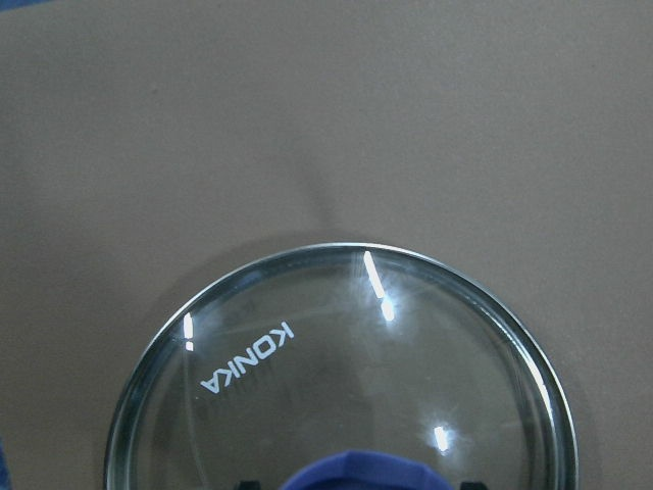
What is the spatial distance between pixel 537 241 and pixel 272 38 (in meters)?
0.137

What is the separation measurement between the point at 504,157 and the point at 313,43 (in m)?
0.092

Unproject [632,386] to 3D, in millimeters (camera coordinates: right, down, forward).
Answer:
(132, 60, 204)

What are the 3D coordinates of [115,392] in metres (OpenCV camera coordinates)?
(-0.084, 0.058, 0.189)

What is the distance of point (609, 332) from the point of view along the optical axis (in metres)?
0.203

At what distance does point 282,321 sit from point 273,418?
38mm

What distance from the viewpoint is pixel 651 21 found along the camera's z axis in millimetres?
202

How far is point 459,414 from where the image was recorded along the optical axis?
0.627ft

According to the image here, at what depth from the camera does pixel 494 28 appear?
0.197 metres

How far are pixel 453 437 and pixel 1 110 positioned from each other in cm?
22.1

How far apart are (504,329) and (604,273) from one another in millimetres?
52

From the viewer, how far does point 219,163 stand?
7.53 inches

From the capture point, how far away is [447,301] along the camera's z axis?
19.3 cm

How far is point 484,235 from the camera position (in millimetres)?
198

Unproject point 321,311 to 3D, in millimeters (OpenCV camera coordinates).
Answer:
(-2, 26, 190)

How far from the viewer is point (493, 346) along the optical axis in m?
0.194

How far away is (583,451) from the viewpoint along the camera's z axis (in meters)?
0.201

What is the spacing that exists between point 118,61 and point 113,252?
0.076 m
